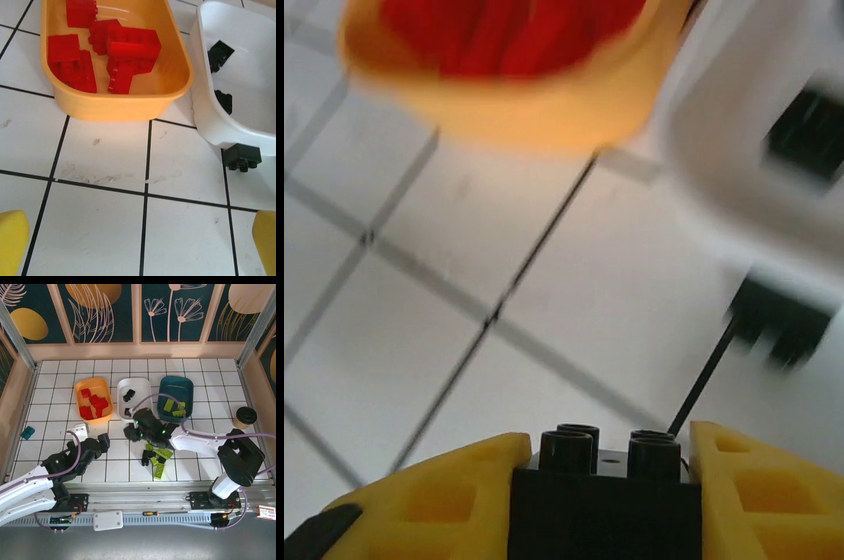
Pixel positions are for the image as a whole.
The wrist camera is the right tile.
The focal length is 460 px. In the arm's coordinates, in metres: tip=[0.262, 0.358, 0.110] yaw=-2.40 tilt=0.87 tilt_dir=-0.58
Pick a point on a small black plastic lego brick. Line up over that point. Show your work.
Small black plastic lego brick: at (604, 523)
Going straight down, the gripper lands at: (602, 455)
Offset right in the image ≈ 0.006 m
Offset up in the image ≈ -0.010 m
Image right, in the arm's axes = (cos(yaw), sin(yaw)) = (cos(-2.40), sin(-2.40)) = (-0.737, -0.675)
Image up, in the arm's axes = (-sin(yaw), cos(yaw)) = (0.675, -0.737)
Move = offset right × image right + offset up × image up = 0.006 × (-0.737, -0.675) + (-0.010) × (0.675, -0.737) = (-0.011, 0.003) m
Goal = tip + move = (0.262, 0.358) + (-0.011, 0.003) = (0.251, 0.361) m
Length of the move = √((-0.011)² + 0.003²) = 0.011 m
Already lined up (within 0.02 m)? 0.011 < 0.02, so yes
